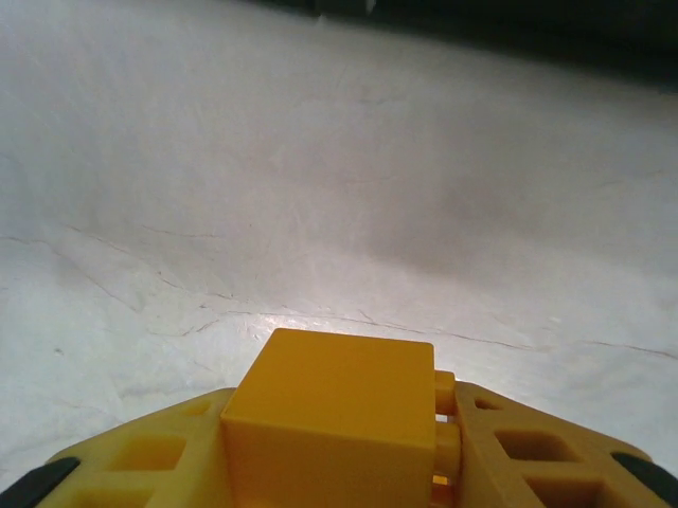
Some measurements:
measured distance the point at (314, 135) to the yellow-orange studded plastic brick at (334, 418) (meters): 0.104
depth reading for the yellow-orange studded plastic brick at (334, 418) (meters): 0.077
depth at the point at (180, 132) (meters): 0.167
